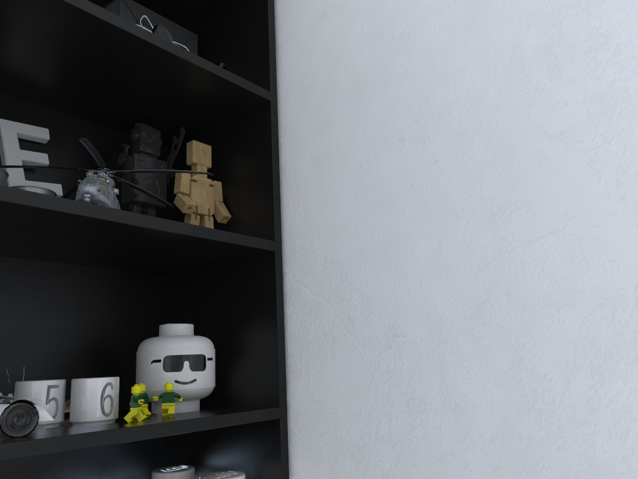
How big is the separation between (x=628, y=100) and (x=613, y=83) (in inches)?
1.3

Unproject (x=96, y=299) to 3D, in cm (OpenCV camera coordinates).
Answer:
(-44, 11, 110)

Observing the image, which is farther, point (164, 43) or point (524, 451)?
point (164, 43)

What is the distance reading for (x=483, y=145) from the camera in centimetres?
83

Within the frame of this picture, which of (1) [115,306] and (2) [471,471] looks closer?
(2) [471,471]

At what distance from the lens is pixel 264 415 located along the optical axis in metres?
0.95

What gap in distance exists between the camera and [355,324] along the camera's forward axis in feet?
3.06

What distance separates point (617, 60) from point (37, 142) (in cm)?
99

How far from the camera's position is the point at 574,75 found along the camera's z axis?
762mm

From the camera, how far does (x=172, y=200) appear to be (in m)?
1.26

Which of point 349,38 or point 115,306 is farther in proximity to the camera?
point 115,306

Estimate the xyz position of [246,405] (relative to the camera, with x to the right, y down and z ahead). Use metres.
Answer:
(-0.14, 0.30, 1.03)

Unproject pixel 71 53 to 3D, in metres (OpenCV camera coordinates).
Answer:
(-0.41, -0.31, 0.91)

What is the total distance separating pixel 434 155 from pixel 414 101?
107 millimetres

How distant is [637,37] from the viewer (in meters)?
0.72

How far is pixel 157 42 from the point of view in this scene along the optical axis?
0.90 meters

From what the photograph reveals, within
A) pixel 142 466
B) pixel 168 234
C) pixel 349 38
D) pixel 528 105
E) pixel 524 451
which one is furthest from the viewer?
pixel 142 466

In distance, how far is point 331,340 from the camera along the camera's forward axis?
37.8 inches

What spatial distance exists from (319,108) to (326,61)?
0.09m

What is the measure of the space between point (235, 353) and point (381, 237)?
0.38 m

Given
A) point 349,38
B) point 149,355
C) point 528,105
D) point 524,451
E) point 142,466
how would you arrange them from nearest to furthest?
point 524,451 < point 528,105 < point 149,355 < point 349,38 < point 142,466

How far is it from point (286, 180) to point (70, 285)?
463 millimetres

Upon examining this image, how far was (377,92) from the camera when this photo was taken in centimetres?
97
